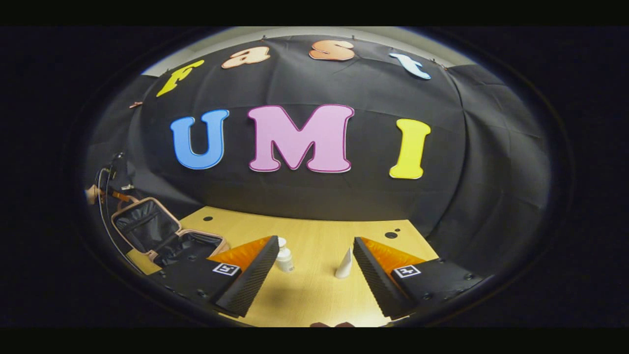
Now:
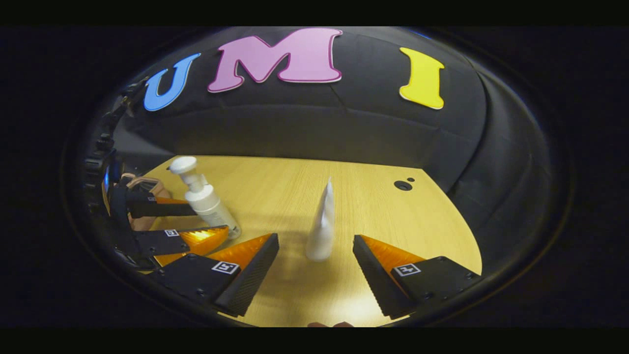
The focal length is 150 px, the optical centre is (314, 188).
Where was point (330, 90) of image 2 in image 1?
[342, 177]
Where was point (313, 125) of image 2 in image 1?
[329, 201]
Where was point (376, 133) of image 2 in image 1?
[372, 203]
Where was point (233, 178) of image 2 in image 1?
hidden
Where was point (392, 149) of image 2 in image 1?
[384, 210]
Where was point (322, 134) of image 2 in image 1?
[335, 207]
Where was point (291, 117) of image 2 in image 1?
[314, 195]
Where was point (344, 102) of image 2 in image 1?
[350, 185]
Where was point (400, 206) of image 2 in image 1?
hidden
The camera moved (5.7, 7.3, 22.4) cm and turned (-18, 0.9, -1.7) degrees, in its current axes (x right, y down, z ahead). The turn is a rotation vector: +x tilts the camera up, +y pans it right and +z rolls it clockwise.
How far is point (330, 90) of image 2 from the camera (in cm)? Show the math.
Match in image 1: (342, 177)
Lens distortion: too large to triangulate
Depth by eye ≈ 30.2 cm
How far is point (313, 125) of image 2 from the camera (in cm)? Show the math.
Match in image 1: (329, 201)
Lens distortion: too large to triangulate
Depth by eye ≈ 39.9 cm
